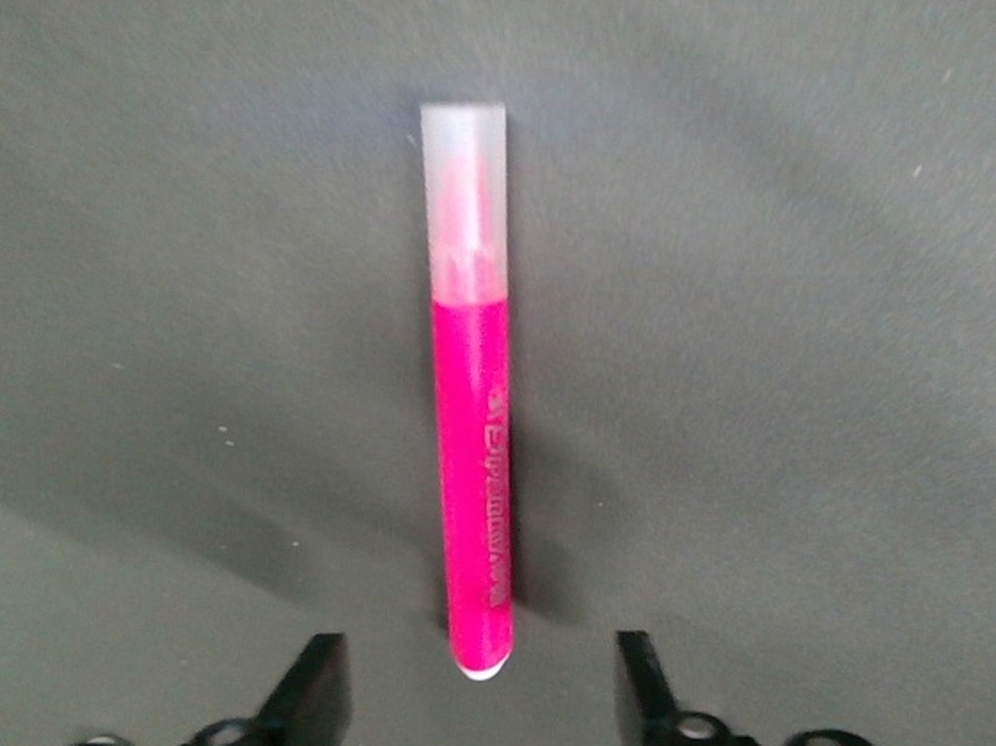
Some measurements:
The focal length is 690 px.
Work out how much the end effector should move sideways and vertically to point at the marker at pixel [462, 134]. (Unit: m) 0.001 meters to the left and 0.118 meters up should do it.
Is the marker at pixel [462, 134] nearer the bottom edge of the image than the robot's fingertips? No.
